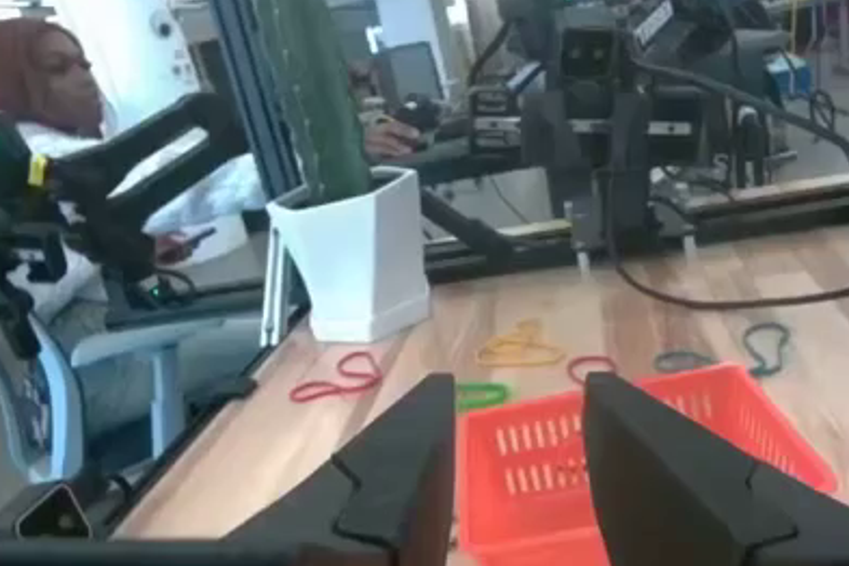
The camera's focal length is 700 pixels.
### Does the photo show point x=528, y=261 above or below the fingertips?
above

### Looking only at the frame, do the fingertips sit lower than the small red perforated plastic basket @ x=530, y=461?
no

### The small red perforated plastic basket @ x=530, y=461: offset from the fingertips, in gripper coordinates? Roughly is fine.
right: 0.03 m, then down: 0.17 m, then forward: 0.23 m

